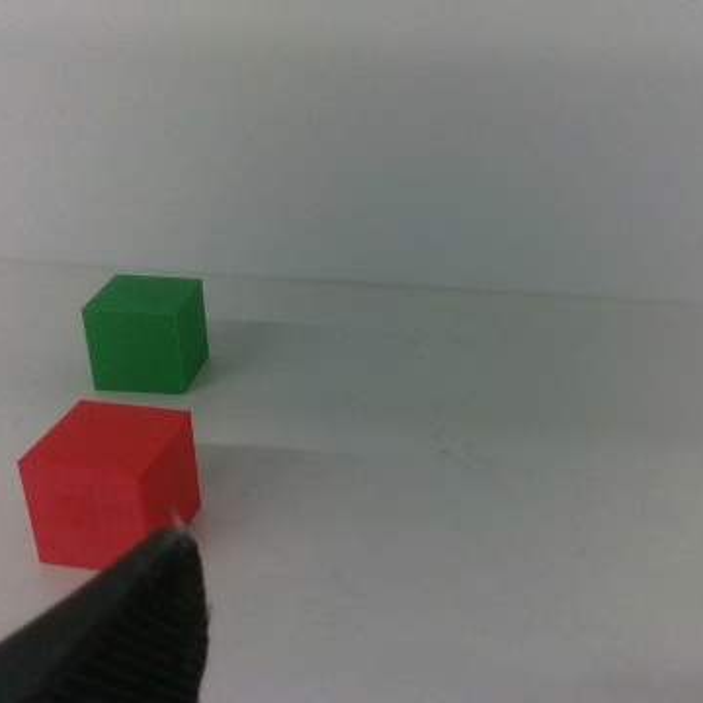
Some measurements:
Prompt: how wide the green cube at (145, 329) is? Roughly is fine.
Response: Somewhere near 7 centimeters.

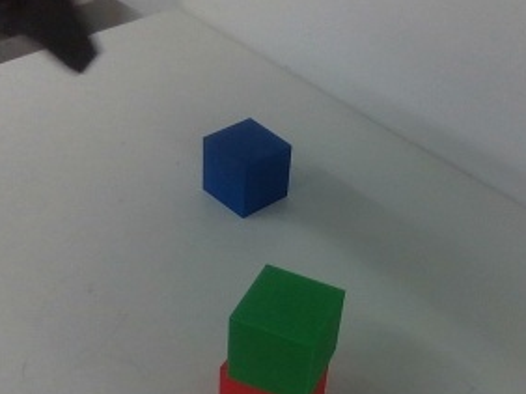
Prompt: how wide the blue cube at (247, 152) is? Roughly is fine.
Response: Somewhere near 7 centimeters.

